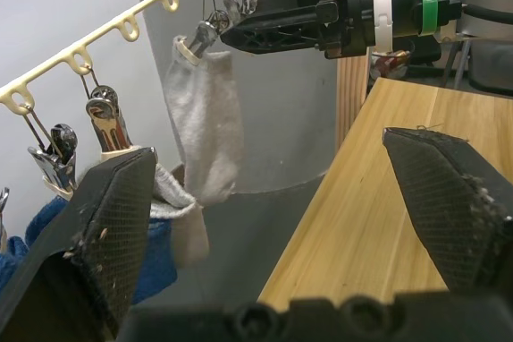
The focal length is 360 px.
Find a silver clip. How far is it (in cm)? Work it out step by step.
Position in the image: (107, 120)
Edges: (92, 123), (121, 114)
Apparent size = √((121 - 92)² + (123 - 114)²) = 30 px
Physical size ≈ 1.6 cm
Distance = focal length · physical size / apparent size = 360 · 1.6 / 30 = 19.2 cm
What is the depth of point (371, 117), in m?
0.52
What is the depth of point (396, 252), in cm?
33.7
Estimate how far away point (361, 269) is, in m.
0.33
